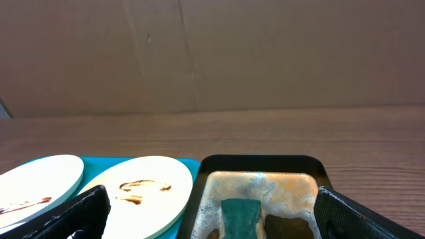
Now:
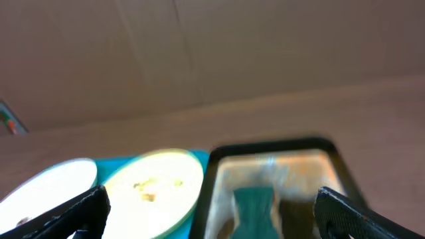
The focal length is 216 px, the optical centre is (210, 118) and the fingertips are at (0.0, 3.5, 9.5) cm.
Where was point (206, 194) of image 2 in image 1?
[194, 202]
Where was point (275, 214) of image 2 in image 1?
[261, 229]
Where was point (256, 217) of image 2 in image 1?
[242, 229]
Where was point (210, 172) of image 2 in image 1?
[200, 181]
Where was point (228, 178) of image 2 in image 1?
[217, 188]
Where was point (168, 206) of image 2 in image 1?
[154, 210]
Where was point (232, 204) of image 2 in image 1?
[218, 214]
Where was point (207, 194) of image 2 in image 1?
[195, 203]
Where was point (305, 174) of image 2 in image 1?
[292, 191]
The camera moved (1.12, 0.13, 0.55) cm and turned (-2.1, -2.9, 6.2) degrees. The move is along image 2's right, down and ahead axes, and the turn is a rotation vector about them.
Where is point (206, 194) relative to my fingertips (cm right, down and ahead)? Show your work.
Same point in image 1: (194, 202)
Lens distortion: small
Corrected for the turn = (194, 202) rotated by (2.1, 2.9, -6.2) degrees = (214, 194)
Shift in x = 214 − 206 = 8 px, too small to triangulate
Depth by eye ≈ 30.5 cm
Right of the camera = (x − centre x) × depth ÷ focal length = (206 − 210) × 30.5 ÷ 216 = -0.6 cm
Down from the camera = (y − centre y) × depth ÷ focal length = (194 − 118) × 30.5 ÷ 216 = 10.7 cm
Offset = (right, down, depth) − fingertips = (-0.6, 10.7, 30.5) − (0.0, 3.5, 9.5) = (-0.6, 7.2, 21.0) cm
Would closing now pinch that exact spot? no
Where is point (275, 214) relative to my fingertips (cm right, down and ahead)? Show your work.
Same point in image 1: (261, 229)
Lens distortion: small
Corrected for the turn = (261, 229) rotated by (2.1, 2.9, -6.2) degrees = (283, 214)
Shift in x = 283 − 275 = 8 px, too small to triangulate
Depth by eye ≈ 25.4 cm
Right of the camera = (x − centre x) × depth ÷ focal length = (275 − 210) × 25.4 ÷ 216 = 7.6 cm
Down from the camera = (y − centre y) × depth ÷ focal length = (214 − 118) × 25.4 ÷ 216 = 11.3 cm
Offset = (right, down, depth) − fingertips = (7.6, 11.3, 25.4) − (0.0, 3.5, 9.5) = (7.6, 7.8, 15.9) cm
Would closing now pinch that exact spot? no
